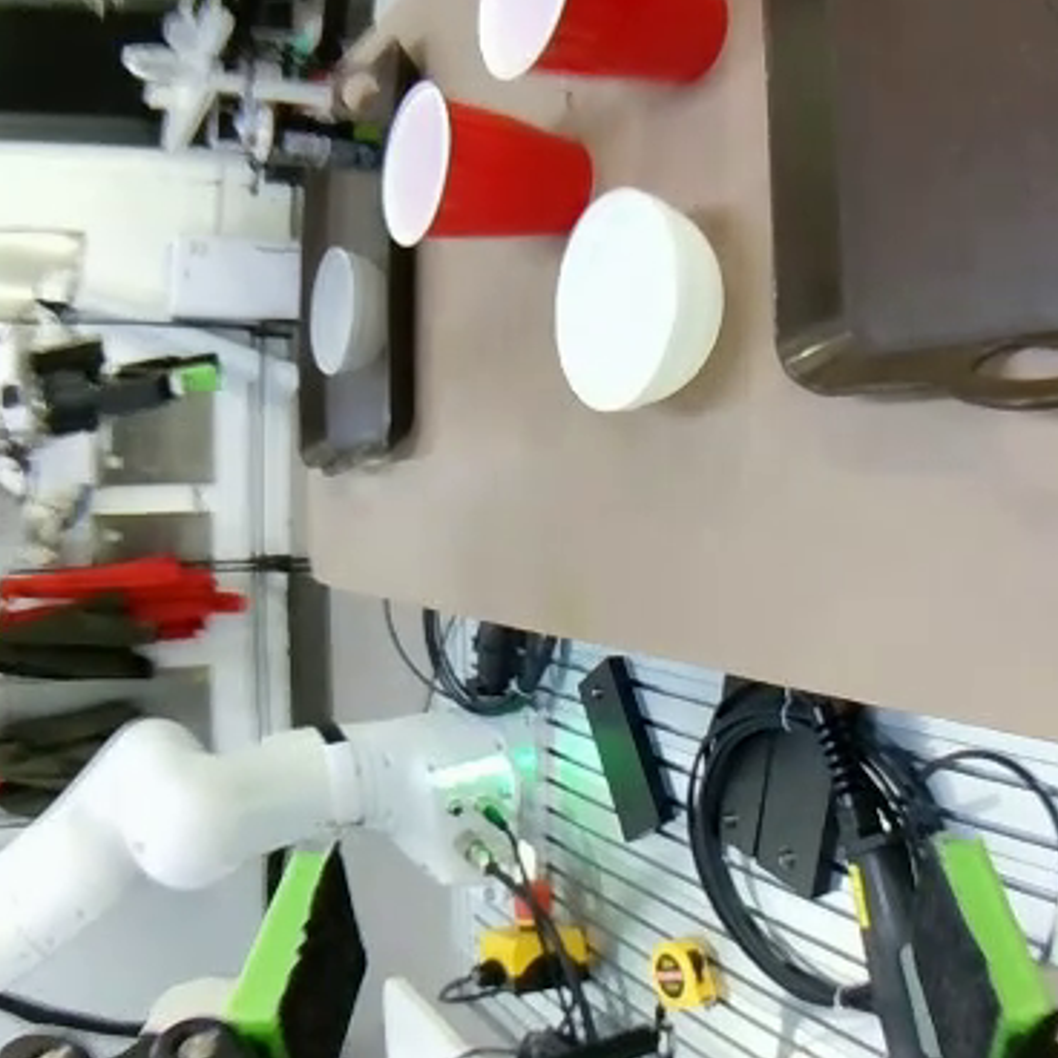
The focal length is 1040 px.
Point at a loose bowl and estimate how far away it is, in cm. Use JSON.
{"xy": [639, 294], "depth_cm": 49.2}
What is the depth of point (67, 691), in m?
3.736
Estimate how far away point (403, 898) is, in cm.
354.2
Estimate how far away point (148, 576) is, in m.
3.770
